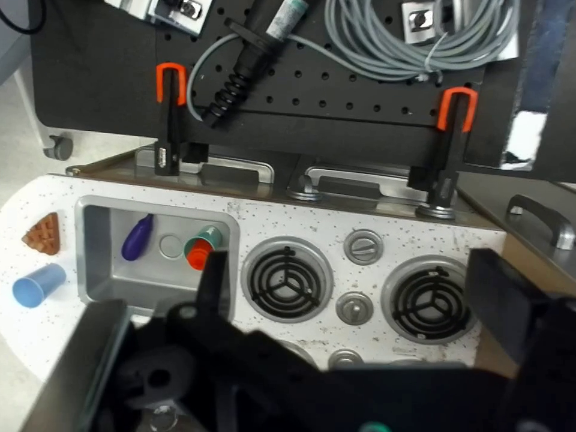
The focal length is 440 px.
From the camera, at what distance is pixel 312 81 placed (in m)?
0.424

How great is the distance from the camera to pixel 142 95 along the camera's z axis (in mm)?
442

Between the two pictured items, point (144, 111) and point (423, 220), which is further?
point (423, 220)

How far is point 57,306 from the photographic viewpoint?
2.363 ft

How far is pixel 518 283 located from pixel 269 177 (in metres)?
0.612

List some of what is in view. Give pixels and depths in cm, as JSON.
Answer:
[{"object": "burners", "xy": [287, 282], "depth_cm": 62.0}]

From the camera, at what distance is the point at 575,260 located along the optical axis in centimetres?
55.5

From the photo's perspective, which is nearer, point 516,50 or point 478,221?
point 516,50

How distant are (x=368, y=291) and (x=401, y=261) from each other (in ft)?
0.208

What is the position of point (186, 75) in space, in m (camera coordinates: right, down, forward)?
(-0.100, -0.139, 0.432)

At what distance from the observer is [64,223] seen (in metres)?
0.670

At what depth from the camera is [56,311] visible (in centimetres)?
72.3

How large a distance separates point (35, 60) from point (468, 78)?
42.7cm

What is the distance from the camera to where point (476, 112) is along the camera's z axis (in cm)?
42.6

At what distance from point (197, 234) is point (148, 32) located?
0.355 metres

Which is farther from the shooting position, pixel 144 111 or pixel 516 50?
pixel 144 111

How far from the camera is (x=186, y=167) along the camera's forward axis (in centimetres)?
72.9

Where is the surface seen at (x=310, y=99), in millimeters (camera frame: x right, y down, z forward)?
(22, -113, 428)
